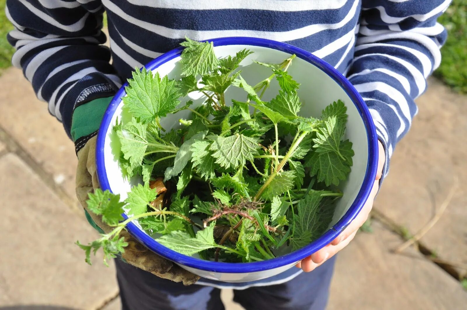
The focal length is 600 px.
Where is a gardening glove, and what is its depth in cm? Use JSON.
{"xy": [90, 182], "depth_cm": 50.9}
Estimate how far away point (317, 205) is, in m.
0.47
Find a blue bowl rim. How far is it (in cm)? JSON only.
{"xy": [294, 254], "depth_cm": 42.2}
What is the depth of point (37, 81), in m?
0.60
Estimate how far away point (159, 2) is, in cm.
50.2
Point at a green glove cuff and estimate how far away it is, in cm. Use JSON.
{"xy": [88, 118], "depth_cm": 53.5}
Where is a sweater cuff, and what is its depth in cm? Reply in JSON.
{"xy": [85, 96], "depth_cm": 54.9}
